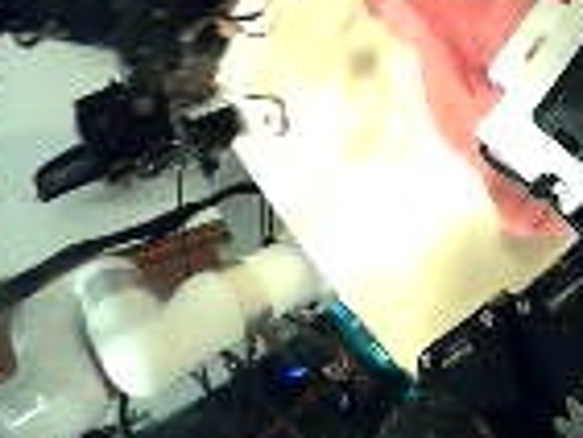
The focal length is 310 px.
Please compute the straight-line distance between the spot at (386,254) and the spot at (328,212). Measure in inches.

Approx. 3.5 inches.

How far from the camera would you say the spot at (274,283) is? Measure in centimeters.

Approx. 41.7 centimeters.

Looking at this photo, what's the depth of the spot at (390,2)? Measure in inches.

Approx. 8.6 inches.

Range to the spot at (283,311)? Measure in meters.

Approx. 0.434 meters.

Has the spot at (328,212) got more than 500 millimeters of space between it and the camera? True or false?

False.

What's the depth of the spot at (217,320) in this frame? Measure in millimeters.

Approx. 369 millimeters.

